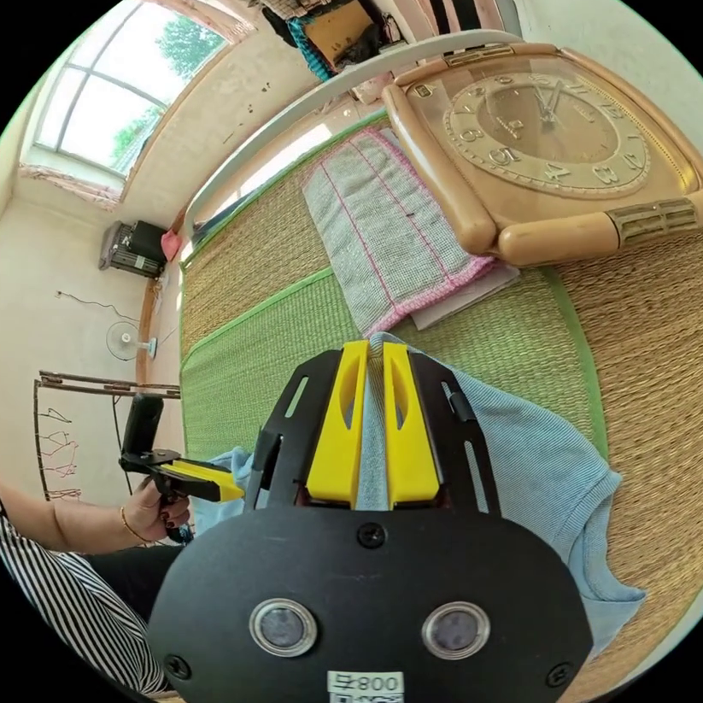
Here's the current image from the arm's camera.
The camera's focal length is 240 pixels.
Q1. How far is the spot at (174, 236) beyond the spot at (556, 372) as seen from the camera?
A1. around 2620 mm

Q2. Distance between the spot at (556, 372) and the spot at (361, 317) please
A2. around 218 mm

Q3. If I'm looking through this camera, how far away is the spot at (301, 184)?
A3. around 394 mm

Q4. what's the real distance the spot at (174, 236) to the spot at (367, 257)
A4. around 4004 mm

